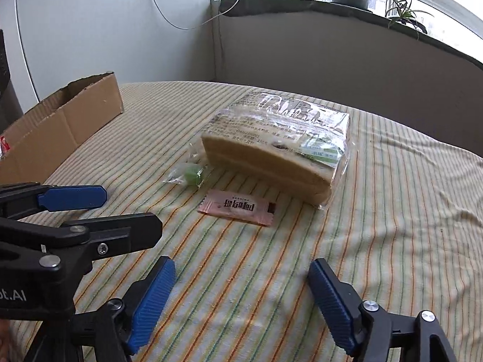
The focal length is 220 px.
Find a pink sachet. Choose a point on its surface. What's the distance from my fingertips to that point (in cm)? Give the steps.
Where the fingertips would meet: pixel (241, 264), depth ≈ 12.9 cm
Pink sachet: pixel (251, 209), depth ≈ 14.4 cm
Ahead = object depth - fingertip depth = 14.4 - 12.9 = 1.5 cm
Right of the fingertips ≈ 0.7 cm
Down from the fingertips ≈ -3.3 cm
Distance = √(ahead² + right² + down²) = √(1.5² + 0.7² + (-3.3)²) = 3.7 cm
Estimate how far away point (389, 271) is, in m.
0.11
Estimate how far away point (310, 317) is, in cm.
9.6
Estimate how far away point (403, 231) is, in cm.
12.6
